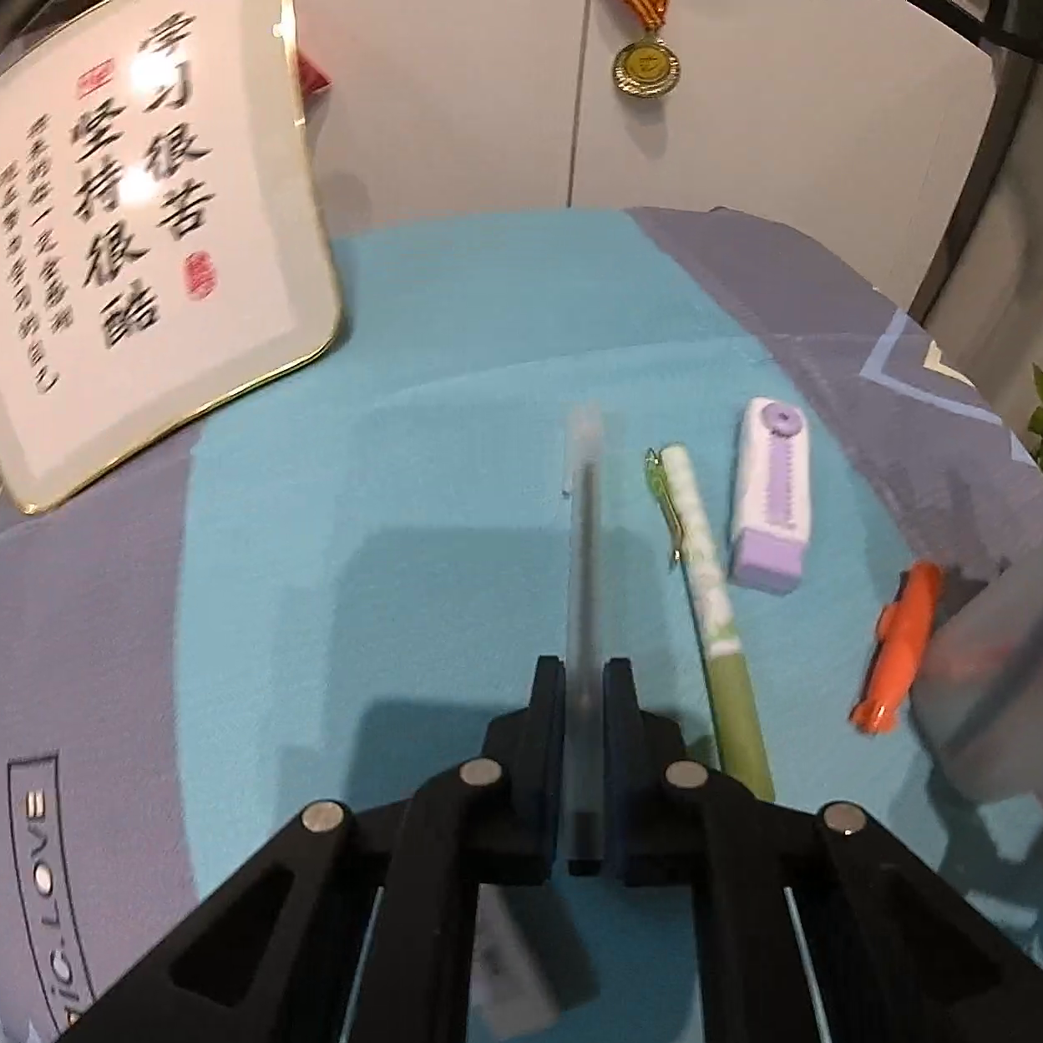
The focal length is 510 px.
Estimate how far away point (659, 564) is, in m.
0.151
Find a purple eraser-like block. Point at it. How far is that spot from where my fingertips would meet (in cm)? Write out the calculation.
Where the fingertips would meet: pixel (588, 679), depth ≈ 13.1 cm
Purple eraser-like block: pixel (765, 563), depth ≈ 14.1 cm
Forward = object depth − fingertip depth = 14.1 − 13.1 = 1.0 cm
Right of the fingertips ≈ 5.1 cm
Down from the fingertips ≈ -3.0 cm
Straight-line distance = √(forward² + right² + down²) = √(1.0² + 5.1² + (-3.0)²) = 6.0 cm
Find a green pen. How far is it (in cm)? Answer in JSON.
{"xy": [672, 480], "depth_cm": 15.8}
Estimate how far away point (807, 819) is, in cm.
7.0
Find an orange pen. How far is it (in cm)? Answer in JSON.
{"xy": [904, 624], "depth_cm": 13.7}
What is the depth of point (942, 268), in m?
0.562
